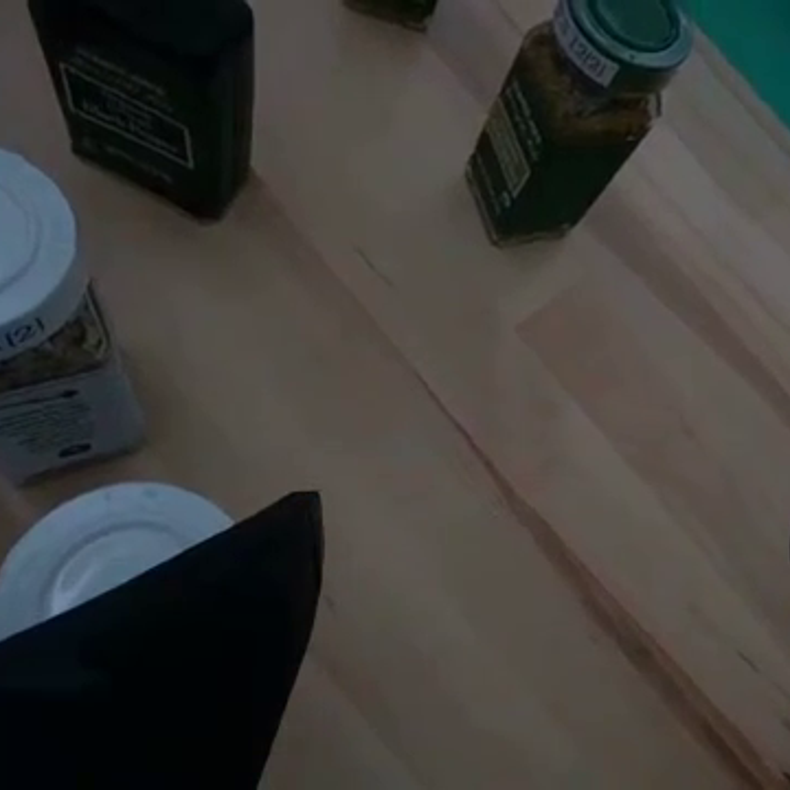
Operator: If this photo were cropped to just its left half, would most of the green-lidded jar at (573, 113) survive the crop?
Robot: No.
Operator: Which way should the green-lidded jar slide to get closer to the centre of the photo, left or right?
Robot: Left.
